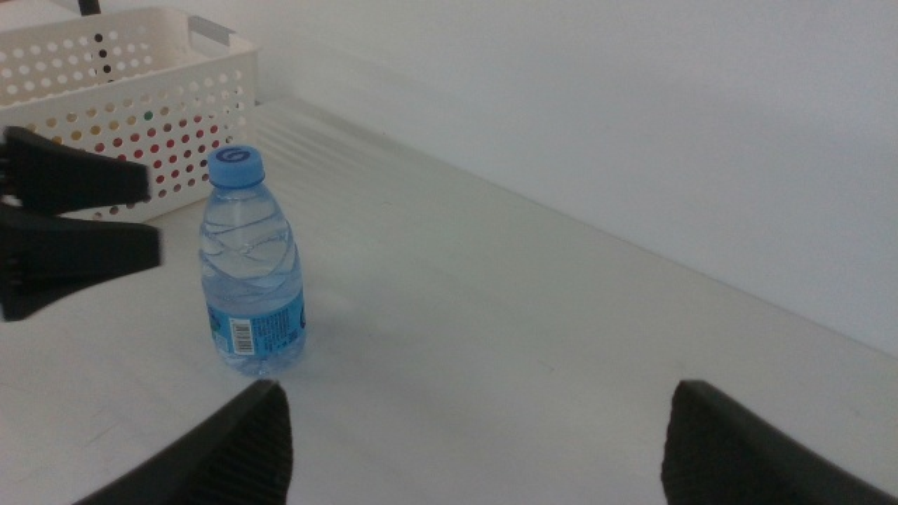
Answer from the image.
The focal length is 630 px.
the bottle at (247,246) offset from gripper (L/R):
138 mm to the left.
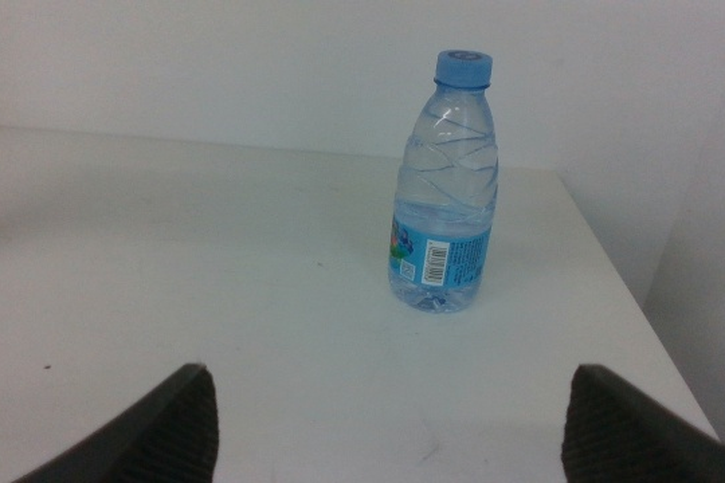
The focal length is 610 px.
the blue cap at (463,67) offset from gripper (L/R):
49 mm to the right.
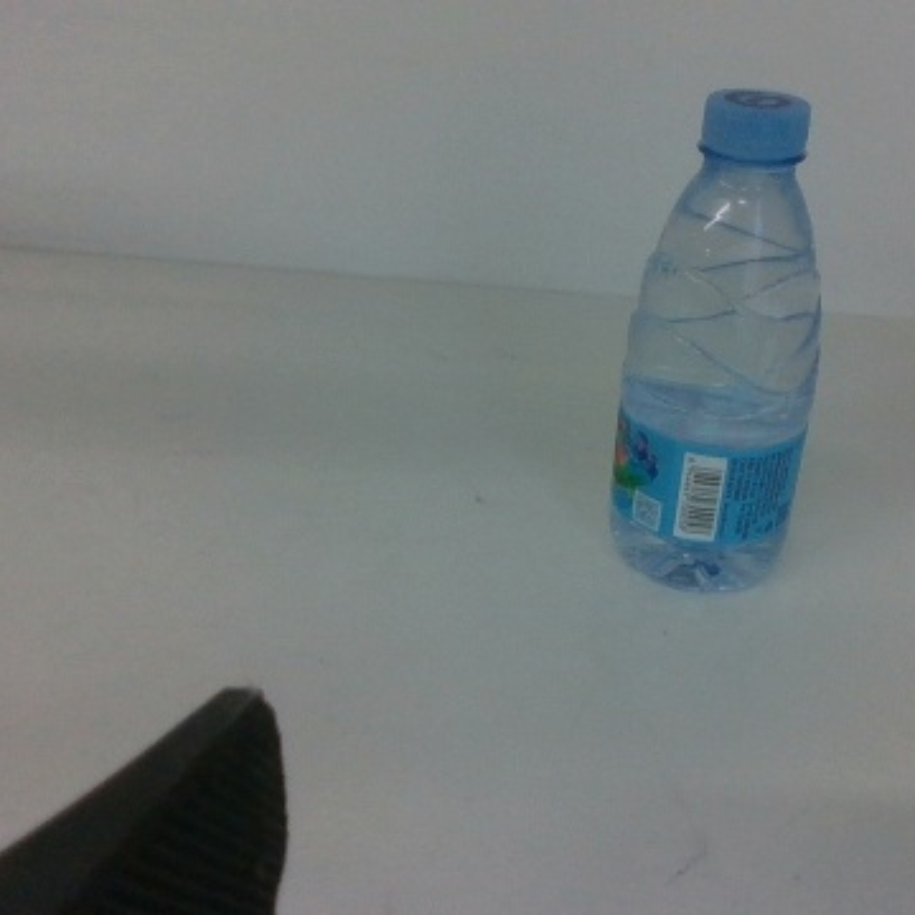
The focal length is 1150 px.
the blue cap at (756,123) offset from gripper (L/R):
51 mm to the right.
